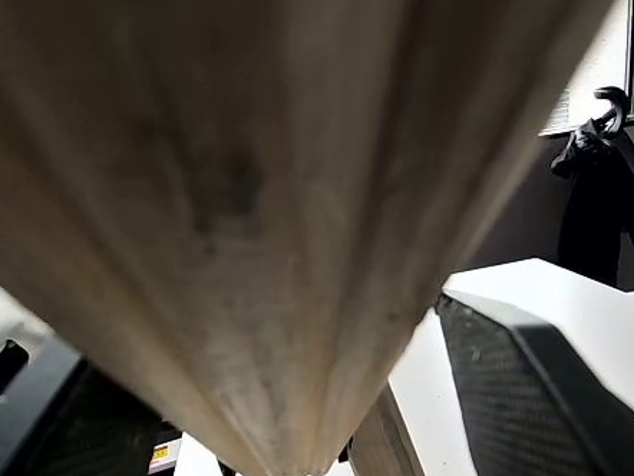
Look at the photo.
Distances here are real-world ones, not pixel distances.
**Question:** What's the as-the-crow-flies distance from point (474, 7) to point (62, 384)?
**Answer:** Approximately 6.9 cm.

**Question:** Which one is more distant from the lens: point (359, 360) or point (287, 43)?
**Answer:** Point (359, 360).

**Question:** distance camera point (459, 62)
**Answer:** Approximately 4.4 cm.

